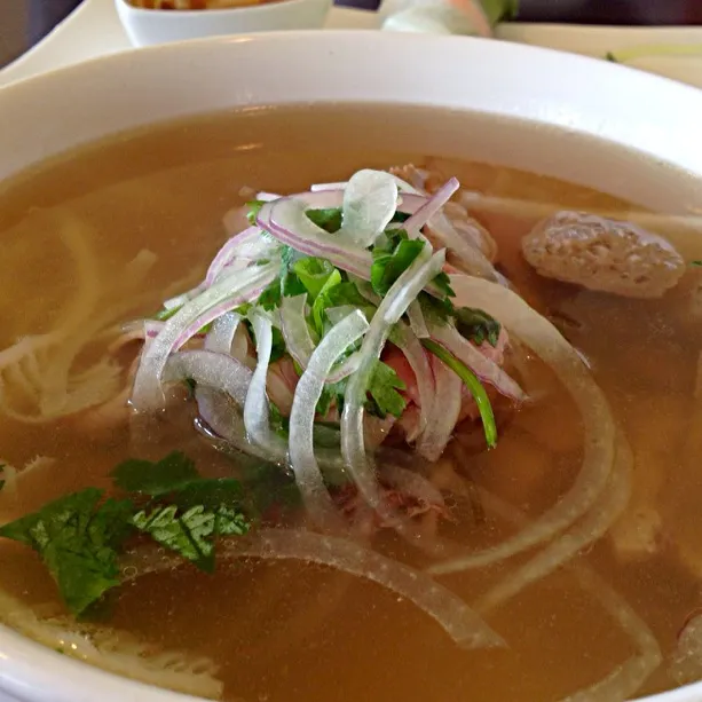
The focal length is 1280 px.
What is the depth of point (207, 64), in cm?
34.3
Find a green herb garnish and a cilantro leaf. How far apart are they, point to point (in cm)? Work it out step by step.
Green herb garnish: pixel (471, 386), depth ≈ 23.9 cm
Cilantro leaf: pixel (191, 530), depth ≈ 22.8 cm
Difference across the image ≈ 5.7 cm
Depth difference = 23.9 - 22.8 = 1.1 cm
Total distance = √(difference across the image² + depth difference²) = √(5.7² + 1.1²) = 5.8 cm
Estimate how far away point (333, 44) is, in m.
0.354
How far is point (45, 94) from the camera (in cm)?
31.6
